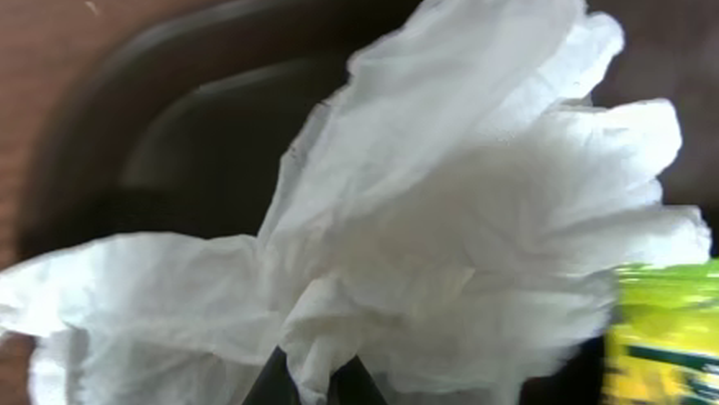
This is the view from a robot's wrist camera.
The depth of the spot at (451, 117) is 11.7 cm.
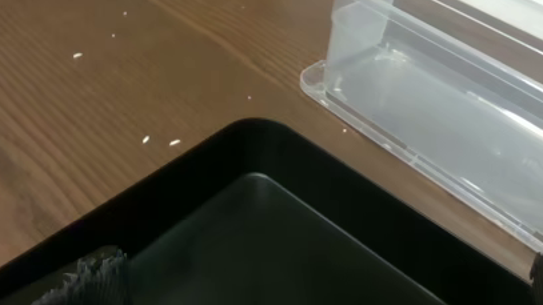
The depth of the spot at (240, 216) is 26.5 cm.
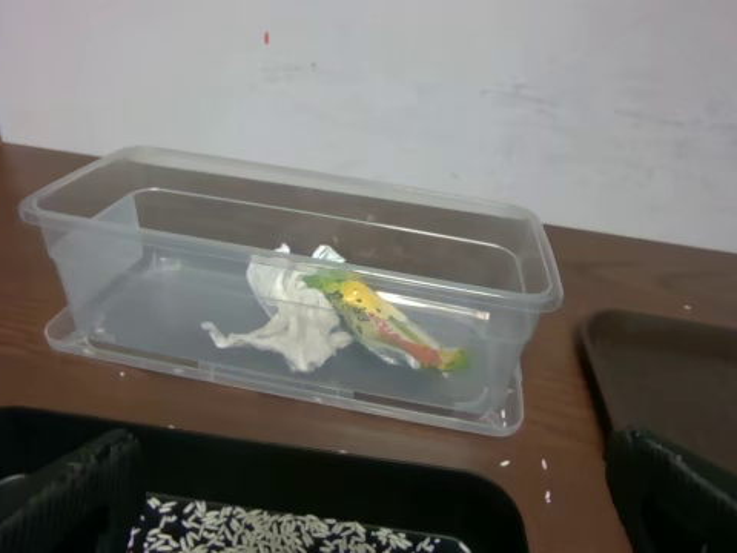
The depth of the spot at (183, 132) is 59.9 cm.
